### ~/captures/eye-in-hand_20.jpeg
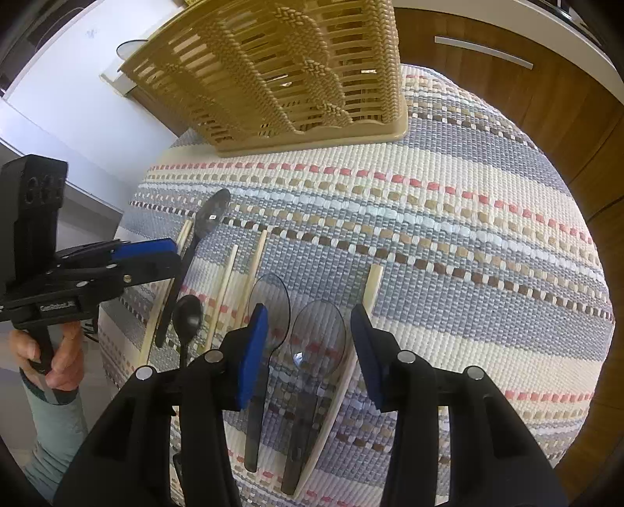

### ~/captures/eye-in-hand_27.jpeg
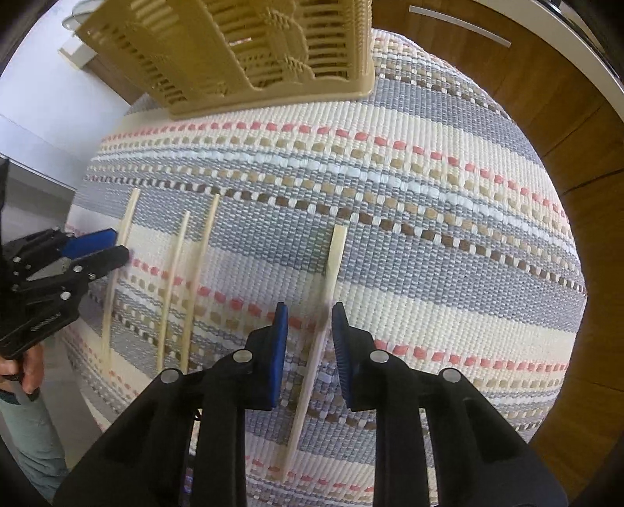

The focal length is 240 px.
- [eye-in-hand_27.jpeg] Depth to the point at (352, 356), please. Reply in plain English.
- Roughly 7.8 centimetres.
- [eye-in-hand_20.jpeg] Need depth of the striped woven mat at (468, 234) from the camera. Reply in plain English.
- The striped woven mat at (468, 234) sits about 12.8 centimetres away.
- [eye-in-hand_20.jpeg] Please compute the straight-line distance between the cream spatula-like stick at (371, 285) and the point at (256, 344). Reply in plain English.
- Approximately 7.9 centimetres.
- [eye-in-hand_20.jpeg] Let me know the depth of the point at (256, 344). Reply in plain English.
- Estimated at 9.1 centimetres.
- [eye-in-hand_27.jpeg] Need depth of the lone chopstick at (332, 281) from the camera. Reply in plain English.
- Close to 13.1 centimetres.
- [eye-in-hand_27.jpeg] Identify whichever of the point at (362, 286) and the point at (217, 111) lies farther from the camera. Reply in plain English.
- The point at (217, 111) sits farther back.
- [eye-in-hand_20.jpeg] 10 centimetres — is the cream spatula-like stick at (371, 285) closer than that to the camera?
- no
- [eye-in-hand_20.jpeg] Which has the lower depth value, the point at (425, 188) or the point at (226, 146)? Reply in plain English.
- The point at (425, 188) is nearer.
